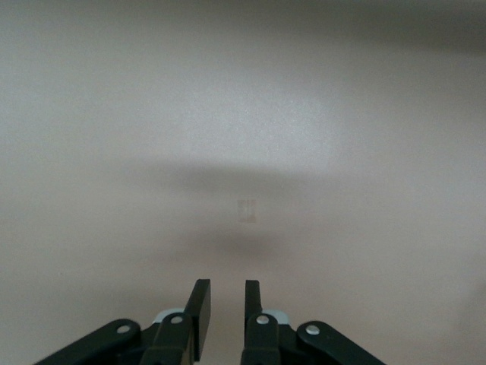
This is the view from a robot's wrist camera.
Along the approach direction, how far must the gripper still advance to reach the small pale scrap? Answer in a sentence. -> Looking down the gripper's axis, the fingertips are behind the small pale scrap by 206 mm.
Is the small pale scrap left or right of the robot hand? Answer in a sentence. -> Relative to my fingers, the small pale scrap is on my right.
Which one, up or down in the camera frame, makes the tool point straight at the small pale scrap? Answer in a sentence. -> The gripper, to aim squarely at the small pale scrap, must move in the image up.
